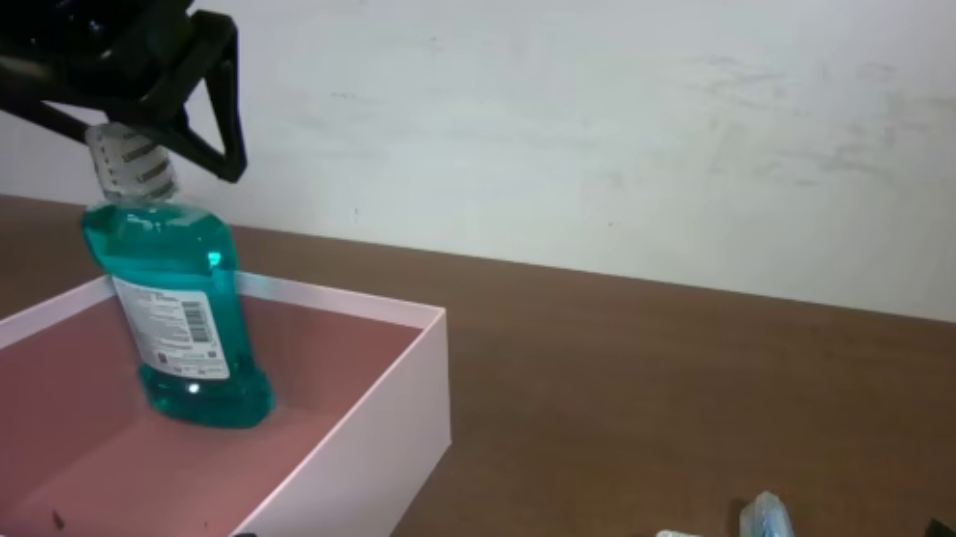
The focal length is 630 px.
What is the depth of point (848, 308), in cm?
60.6
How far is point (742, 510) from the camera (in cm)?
35.1
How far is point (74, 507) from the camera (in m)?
0.317
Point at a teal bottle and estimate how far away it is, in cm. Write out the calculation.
Pixel: (157, 240)
Endpoints: (120, 297), (233, 252)
Size in pixels = sqrt((233 - 120)**2 + (297 - 252)**2) = 122 px
Real size ~ 6.6 cm
Depth = focal length * real size / size in pixels = 630 * 6.6 / 122 = 34.1 cm
